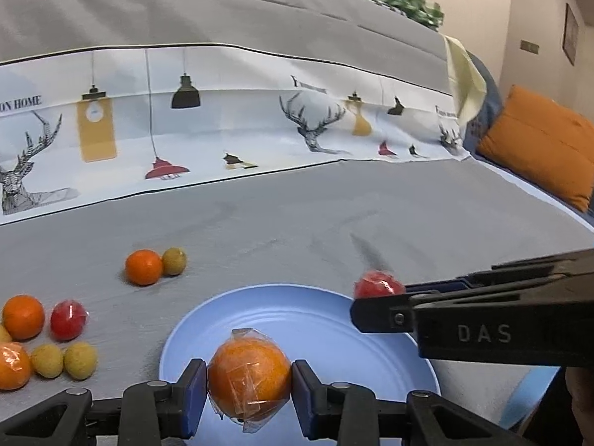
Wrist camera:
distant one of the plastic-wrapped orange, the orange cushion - the orange cushion
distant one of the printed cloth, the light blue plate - the printed cloth
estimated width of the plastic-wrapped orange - 3 cm
